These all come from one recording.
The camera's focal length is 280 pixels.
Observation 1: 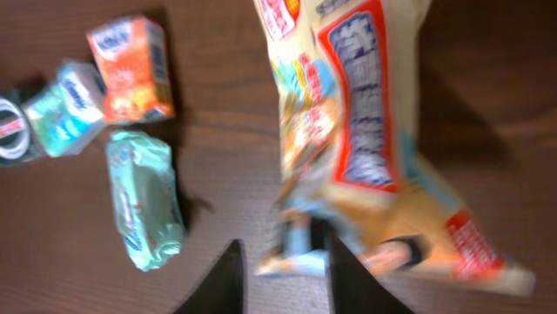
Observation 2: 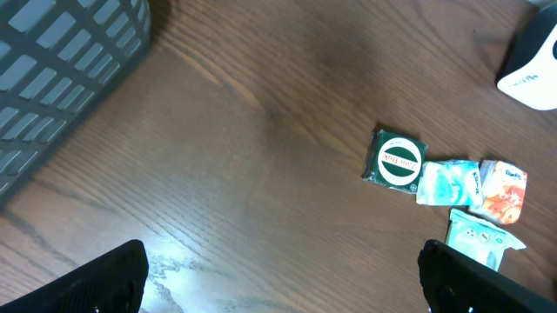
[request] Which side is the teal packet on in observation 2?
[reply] right
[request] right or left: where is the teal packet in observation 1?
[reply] left
